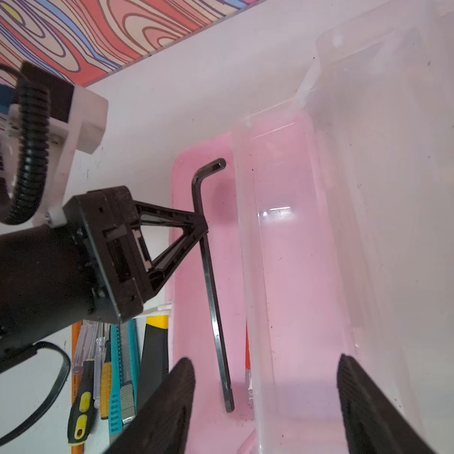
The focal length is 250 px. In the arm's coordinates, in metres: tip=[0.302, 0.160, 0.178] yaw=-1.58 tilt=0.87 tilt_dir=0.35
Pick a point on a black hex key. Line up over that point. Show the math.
Black hex key: at (213, 307)
Spot straight below the gripper: (327, 339)
Gap right in the image ≈ -0.093 m
Gap up in the image ≈ 0.028 m
Image right, in the arm's axes = (cos(yaw), sin(yaw)) = (cos(-1.58), sin(-1.58)) = (-0.009, -1.000)
Image up, in the arm's axes = (-sin(yaw), cos(yaw)) = (1.000, -0.009)
Move = gap right × image right + gap up × image up = -0.093 × (-0.009, -1.000) + 0.028 × (1.000, -0.009) = (0.029, 0.093) m
Goal = tip + move = (0.302, 0.160) + (0.029, 0.093) = (0.331, 0.253) m
Length of the move = √(0.029² + 0.093²) = 0.097 m
Already lined up (within 0.02 m)? 0.097 ≥ 0.02, so no
